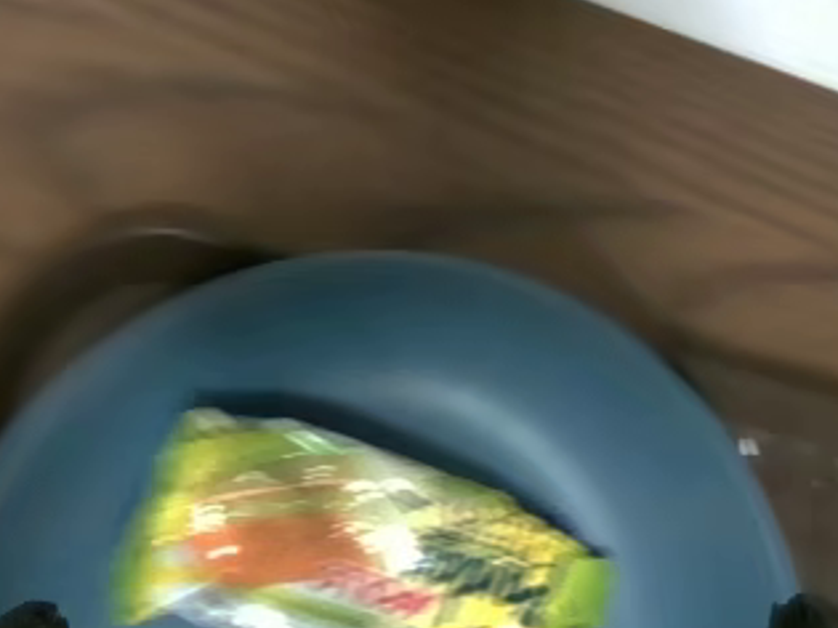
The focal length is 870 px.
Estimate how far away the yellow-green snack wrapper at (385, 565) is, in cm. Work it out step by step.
Real span ≈ 12.2 cm
Edge pixels: (145, 505), (599, 619)
Span in the image = √((599 - 145)² + (619 - 505)²) = 468 px
Depth = focal length · real span / span in the image = 870 · 12.2 / 468 = 22.7 cm
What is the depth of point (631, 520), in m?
0.235
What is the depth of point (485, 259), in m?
0.270
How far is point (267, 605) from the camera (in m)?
0.205
